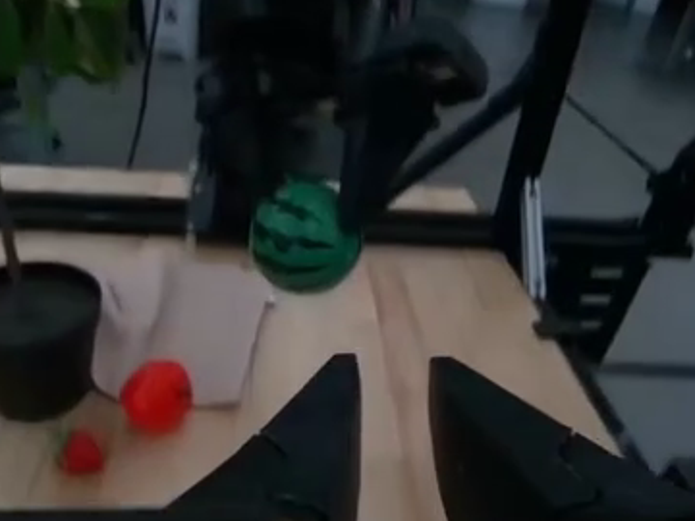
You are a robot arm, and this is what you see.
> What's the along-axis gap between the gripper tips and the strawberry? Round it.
The strawberry is 0.31 m ahead.
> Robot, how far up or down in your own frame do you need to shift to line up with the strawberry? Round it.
Nudge it 0.24 m down.
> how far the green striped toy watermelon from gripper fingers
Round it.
0.22 m away.
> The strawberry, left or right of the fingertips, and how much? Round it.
From here, 0.21 m left.
